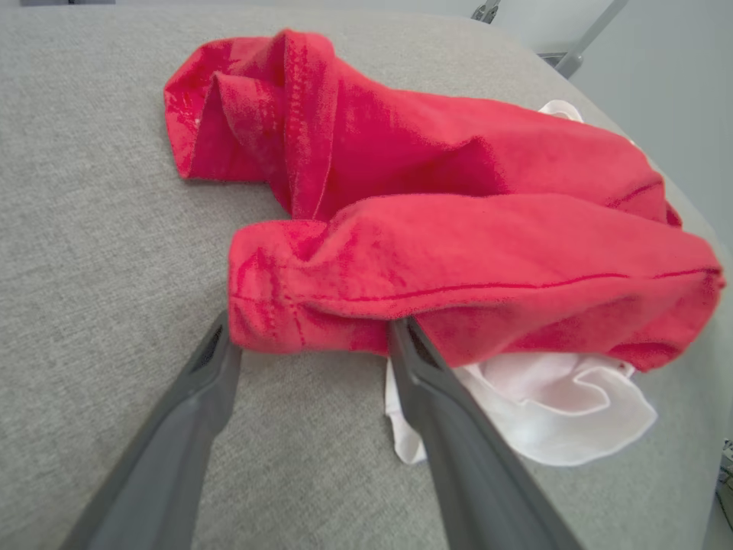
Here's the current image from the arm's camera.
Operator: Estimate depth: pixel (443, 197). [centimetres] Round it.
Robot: 12 cm
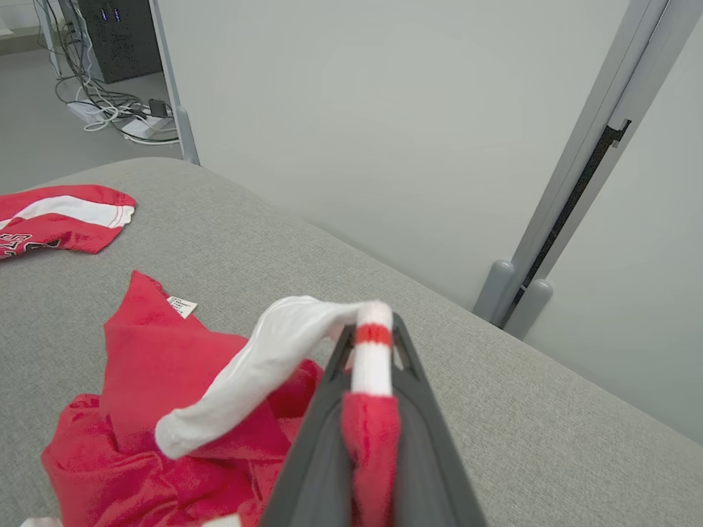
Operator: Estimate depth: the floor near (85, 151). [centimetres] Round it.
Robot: 137 cm
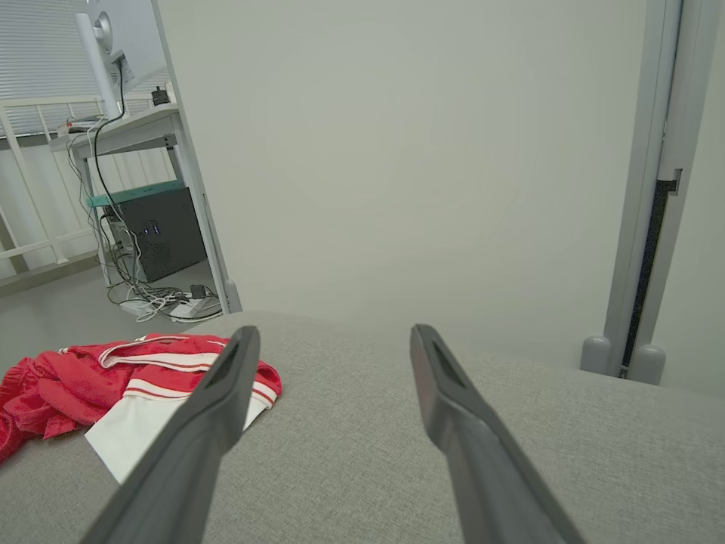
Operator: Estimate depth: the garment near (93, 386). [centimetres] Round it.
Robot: 33 cm
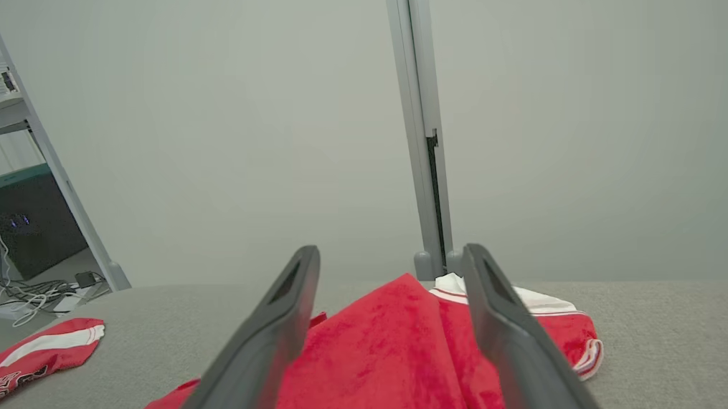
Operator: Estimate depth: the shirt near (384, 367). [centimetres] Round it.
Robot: 28 cm
